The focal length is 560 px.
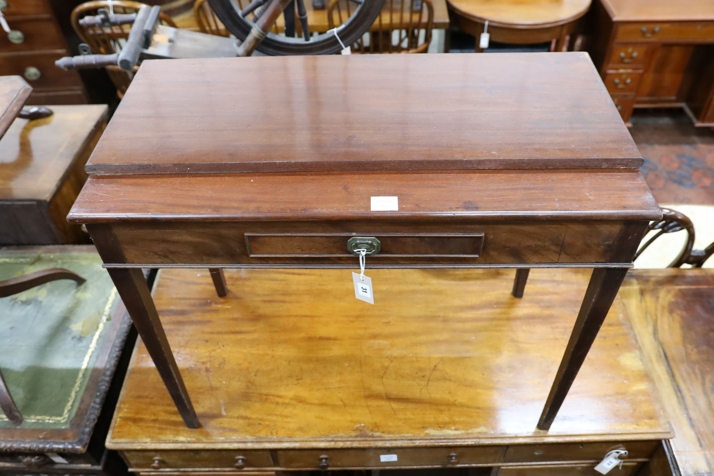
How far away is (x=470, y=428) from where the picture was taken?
1395mm

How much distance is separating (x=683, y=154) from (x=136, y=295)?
283cm

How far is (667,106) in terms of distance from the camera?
3072 millimetres

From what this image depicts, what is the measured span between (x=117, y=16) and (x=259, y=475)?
54.0 inches

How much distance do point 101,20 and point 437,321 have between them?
1.29 m

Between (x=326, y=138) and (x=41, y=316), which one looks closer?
(x=326, y=138)

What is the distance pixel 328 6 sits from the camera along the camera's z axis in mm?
2672

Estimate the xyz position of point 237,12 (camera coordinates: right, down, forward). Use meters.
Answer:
(-0.34, -0.65, 1.59)

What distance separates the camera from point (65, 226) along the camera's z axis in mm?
1956

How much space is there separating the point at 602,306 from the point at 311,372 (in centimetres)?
77

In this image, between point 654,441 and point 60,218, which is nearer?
point 654,441

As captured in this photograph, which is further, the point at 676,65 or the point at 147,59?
the point at 676,65

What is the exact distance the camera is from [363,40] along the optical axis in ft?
9.51

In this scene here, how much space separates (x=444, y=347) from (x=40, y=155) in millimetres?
1569

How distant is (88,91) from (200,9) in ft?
2.50

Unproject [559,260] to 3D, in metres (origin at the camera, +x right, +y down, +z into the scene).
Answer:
(0.37, 0.04, 1.00)

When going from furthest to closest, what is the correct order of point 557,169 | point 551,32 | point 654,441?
1. point 551,32
2. point 654,441
3. point 557,169

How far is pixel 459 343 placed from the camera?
5.14ft

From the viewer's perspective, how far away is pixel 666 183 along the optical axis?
2701 millimetres

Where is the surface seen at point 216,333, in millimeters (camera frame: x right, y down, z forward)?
(-405, 275, 1605)

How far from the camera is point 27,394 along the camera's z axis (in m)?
1.54

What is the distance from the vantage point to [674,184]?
270 centimetres

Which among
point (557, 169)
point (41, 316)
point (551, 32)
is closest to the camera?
point (557, 169)
